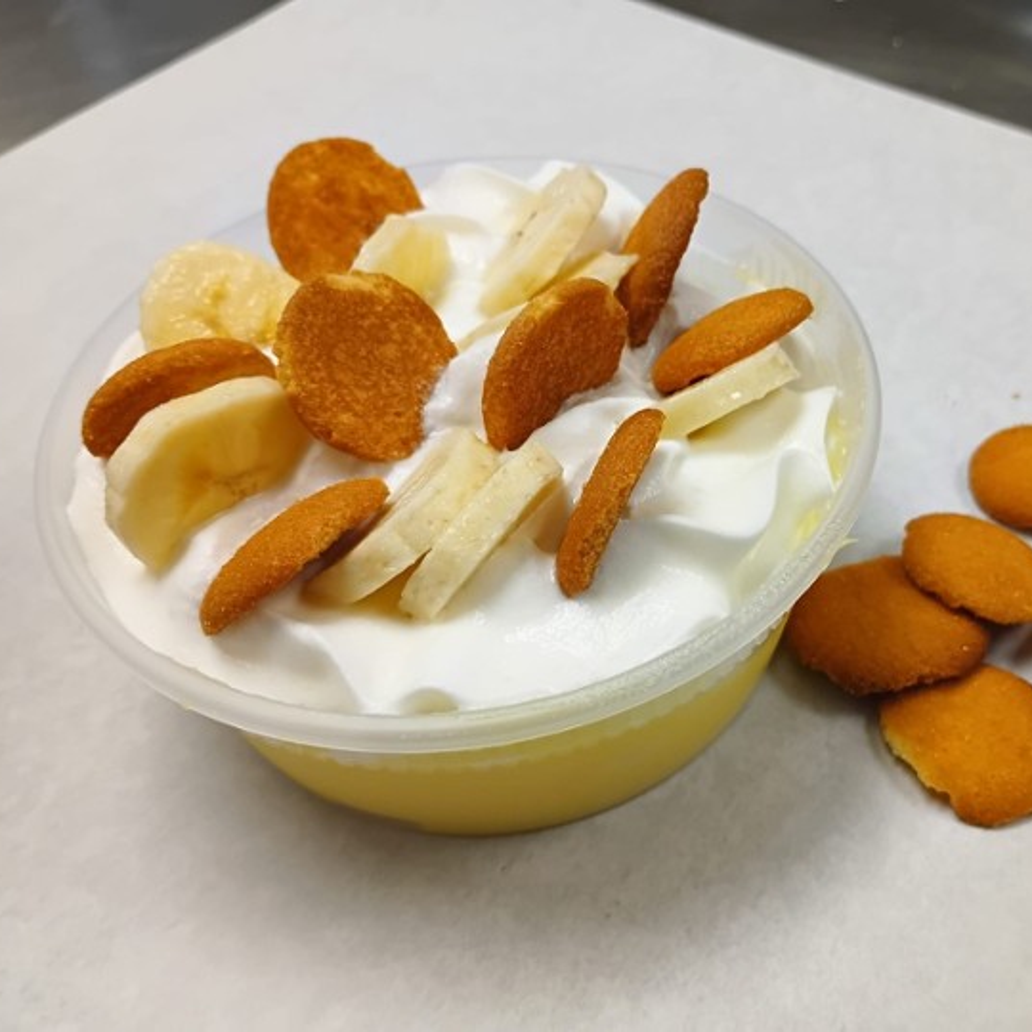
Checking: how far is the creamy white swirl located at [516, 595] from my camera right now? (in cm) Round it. Roughly 28 centimetres.
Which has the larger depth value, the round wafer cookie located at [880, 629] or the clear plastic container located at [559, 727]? Probably the round wafer cookie.
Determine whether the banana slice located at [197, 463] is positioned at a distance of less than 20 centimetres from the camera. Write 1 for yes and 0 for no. 0
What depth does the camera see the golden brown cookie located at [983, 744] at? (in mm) That's 308 millimetres.
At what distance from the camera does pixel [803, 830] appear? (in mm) I'd say 308 millimetres.
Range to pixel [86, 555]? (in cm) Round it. 29 centimetres from the camera.
